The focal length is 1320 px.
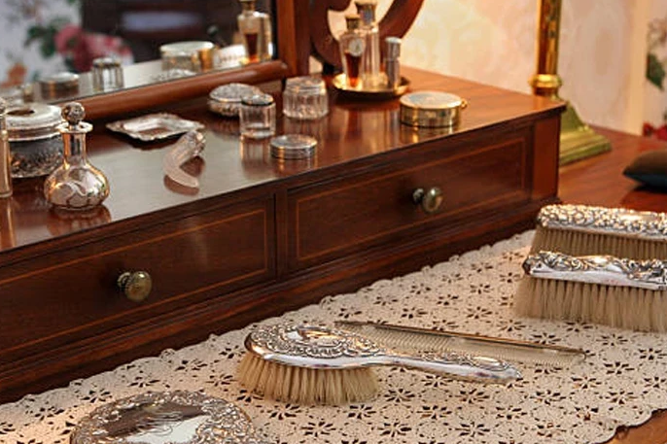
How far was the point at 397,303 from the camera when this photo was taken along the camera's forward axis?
1330 mm

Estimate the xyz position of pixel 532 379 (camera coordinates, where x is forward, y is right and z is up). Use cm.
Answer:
(117, 18, -14)

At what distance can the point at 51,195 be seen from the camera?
1.20 metres

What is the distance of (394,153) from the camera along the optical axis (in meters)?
1.39

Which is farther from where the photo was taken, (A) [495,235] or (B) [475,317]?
(A) [495,235]

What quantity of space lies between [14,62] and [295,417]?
0.52 meters

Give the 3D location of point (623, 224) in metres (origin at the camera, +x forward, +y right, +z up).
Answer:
(1.35, 0.29, 0.00)

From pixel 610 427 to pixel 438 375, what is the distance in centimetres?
16

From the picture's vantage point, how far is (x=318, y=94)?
1484mm

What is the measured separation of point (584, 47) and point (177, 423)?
1.36 meters

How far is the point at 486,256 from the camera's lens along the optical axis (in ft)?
4.82

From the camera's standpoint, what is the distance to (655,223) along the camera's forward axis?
135 centimetres

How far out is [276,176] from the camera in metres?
1.30

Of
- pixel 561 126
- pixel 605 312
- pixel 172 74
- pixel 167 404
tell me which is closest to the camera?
pixel 167 404

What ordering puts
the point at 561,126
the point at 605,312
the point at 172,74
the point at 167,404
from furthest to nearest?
the point at 561,126
the point at 172,74
the point at 605,312
the point at 167,404

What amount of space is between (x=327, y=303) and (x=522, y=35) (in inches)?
34.1

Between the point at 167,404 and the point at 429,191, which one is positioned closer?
the point at 167,404

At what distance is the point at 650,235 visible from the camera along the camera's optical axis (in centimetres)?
135

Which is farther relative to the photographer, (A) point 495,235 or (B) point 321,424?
(A) point 495,235

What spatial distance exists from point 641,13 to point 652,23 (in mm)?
27

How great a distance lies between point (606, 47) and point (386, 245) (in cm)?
99

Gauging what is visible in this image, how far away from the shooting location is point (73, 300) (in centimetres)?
117

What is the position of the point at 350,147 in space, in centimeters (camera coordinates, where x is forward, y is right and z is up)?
(140, 2, 8)
